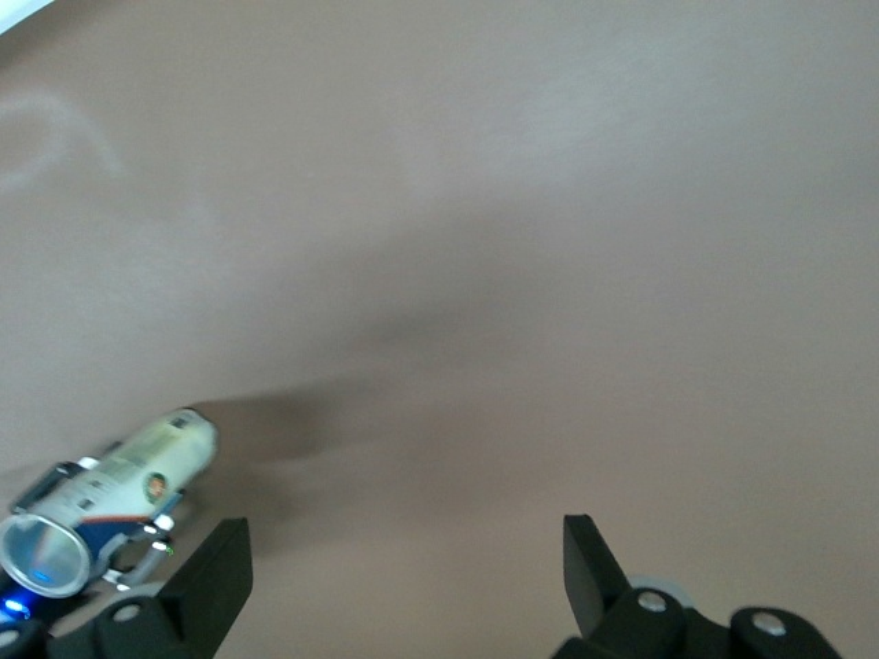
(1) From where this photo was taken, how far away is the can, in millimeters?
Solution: 407 mm
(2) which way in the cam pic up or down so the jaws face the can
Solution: down
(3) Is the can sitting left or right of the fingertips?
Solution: left
